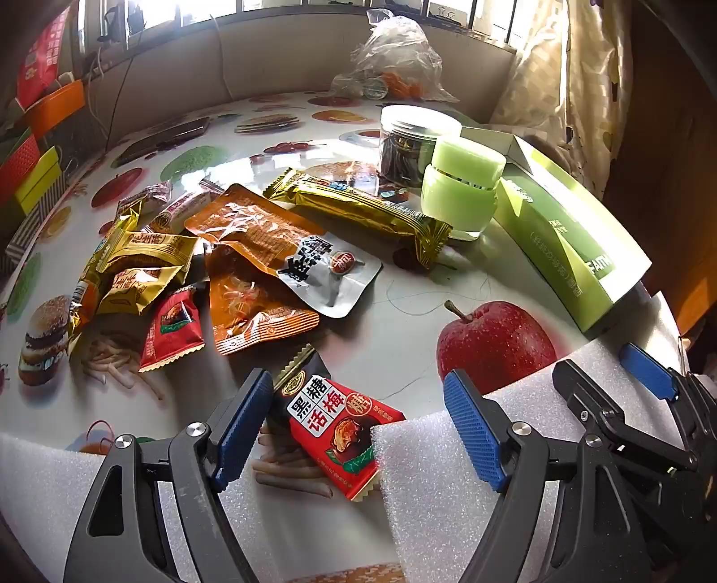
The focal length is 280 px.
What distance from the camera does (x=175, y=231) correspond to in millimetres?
168

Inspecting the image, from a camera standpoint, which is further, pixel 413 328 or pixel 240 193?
pixel 240 193

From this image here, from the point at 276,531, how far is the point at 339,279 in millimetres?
131

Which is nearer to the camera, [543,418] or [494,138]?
[543,418]

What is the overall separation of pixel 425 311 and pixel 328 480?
0.10 m

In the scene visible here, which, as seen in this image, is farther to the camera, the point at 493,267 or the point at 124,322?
the point at 493,267

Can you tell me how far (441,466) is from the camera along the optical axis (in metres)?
0.10

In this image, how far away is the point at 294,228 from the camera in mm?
166

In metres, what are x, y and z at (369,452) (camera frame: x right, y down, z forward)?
(0.005, 0.058, 0.094)

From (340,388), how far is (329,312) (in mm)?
45

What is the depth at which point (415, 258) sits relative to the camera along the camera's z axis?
17.1cm

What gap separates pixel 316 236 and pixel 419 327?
0.08m

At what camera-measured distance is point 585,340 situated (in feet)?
0.47

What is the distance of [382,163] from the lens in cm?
22.5

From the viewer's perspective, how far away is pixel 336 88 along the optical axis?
0.41 meters

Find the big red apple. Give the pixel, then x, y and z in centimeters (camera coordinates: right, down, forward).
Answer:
(493, 345), at (7.6, 2.5, 13.9)

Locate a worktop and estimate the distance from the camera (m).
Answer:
(395, 323), 0.144 m

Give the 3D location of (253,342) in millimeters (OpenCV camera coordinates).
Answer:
(-48, 19, 122)

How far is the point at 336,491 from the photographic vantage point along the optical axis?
0.09 m
